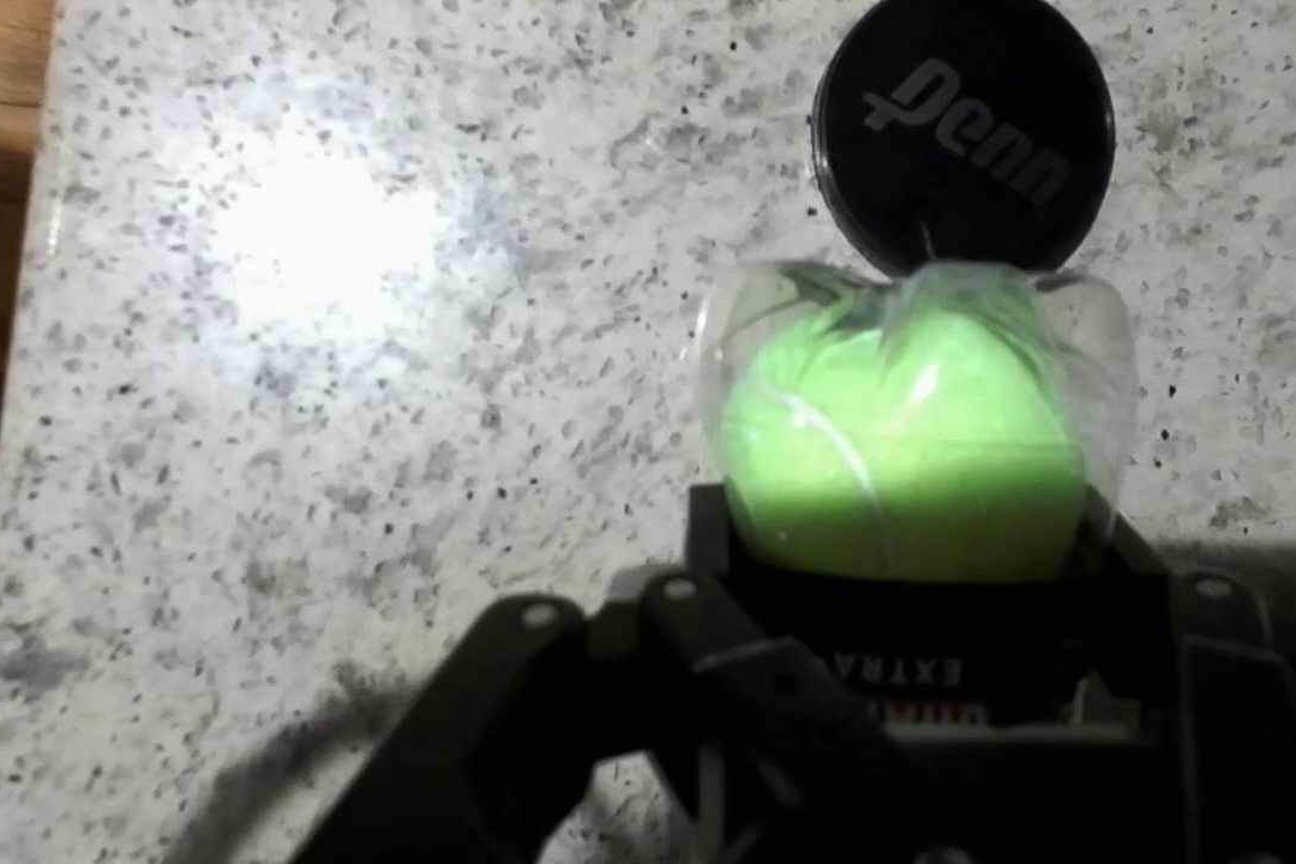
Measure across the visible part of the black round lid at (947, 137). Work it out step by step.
True span ≈ 7.8 cm
Endpoints: (814, 137), (1114, 137)
Span in pixels = 1114 - 814 = 300 px
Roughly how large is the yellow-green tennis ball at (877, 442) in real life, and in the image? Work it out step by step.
True span ≈ 6.1 cm
Endpoints: (719, 440), (1079, 445)
Span in pixels = √((1079 - 719)² + (445 - 440)²) = 360 px
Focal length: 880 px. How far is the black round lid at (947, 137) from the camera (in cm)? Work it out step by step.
Distance = focal length · true span / span in pixels = 880 · 7.8 / 300 = 22.9 cm
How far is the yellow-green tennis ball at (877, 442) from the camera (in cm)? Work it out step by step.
Distance = focal length · true span / span in pixels = 880 · 6.1 / 360 = 14.9 cm
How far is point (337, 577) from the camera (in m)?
0.207
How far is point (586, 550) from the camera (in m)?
0.215
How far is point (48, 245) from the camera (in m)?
0.197
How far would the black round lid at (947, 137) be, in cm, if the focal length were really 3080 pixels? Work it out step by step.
Distance = focal length · true span / span in pixels = 3080 · 7.8 / 300 = 80.1 cm
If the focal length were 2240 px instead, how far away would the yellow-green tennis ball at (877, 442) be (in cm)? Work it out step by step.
Distance = focal length · true span / span in pixels = 2240 · 6.1 / 360 = 38.0 cm
